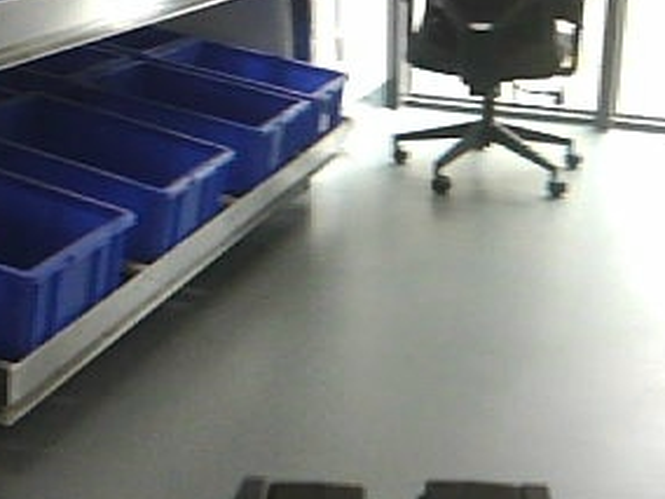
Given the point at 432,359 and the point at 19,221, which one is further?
the point at 432,359

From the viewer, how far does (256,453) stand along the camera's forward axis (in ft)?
6.613

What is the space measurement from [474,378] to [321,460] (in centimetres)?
45.9

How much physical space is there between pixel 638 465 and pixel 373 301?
0.855 metres

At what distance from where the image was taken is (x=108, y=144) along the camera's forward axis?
2.537 meters

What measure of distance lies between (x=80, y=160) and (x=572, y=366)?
45.14 inches

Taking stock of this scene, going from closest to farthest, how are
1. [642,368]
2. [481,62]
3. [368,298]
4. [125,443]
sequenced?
[125,443]
[642,368]
[368,298]
[481,62]

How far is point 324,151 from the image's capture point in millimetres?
3215

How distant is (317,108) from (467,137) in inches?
28.40

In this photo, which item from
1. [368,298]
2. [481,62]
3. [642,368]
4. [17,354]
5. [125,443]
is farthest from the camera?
[481,62]

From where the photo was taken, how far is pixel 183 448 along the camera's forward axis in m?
2.020

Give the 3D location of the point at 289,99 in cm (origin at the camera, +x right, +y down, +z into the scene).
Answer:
(-10.4, -37.8, 294.6)

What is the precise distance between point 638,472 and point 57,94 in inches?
59.21

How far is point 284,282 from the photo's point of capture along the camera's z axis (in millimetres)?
2801

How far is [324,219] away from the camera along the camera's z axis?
327.2cm

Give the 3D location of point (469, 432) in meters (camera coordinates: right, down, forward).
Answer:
(0.256, 0.337, 2.109)

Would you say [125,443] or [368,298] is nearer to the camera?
[125,443]

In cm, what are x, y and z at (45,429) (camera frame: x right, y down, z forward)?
(-51.1, 32.4, 207.7)

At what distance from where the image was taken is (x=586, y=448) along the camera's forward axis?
6.763ft

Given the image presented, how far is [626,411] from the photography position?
86.54 inches

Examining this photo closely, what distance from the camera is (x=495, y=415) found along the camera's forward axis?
2.173 metres

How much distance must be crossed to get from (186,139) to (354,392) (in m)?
0.671

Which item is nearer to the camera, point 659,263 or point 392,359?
point 392,359
